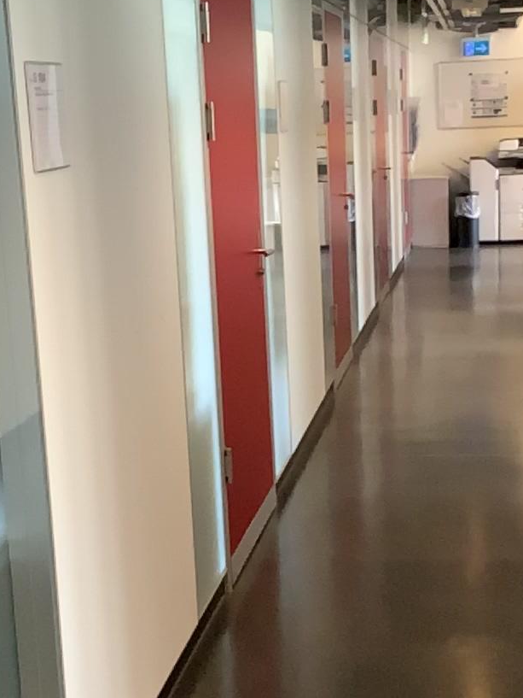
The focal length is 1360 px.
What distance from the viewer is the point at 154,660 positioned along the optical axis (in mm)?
3672

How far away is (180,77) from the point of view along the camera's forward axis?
13.7 feet

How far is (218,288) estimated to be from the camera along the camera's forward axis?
4.65m

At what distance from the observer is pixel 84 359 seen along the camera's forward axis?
3094 mm

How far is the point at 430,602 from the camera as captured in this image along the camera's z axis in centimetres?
436

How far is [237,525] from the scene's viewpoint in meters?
4.93

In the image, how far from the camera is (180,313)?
3922 millimetres
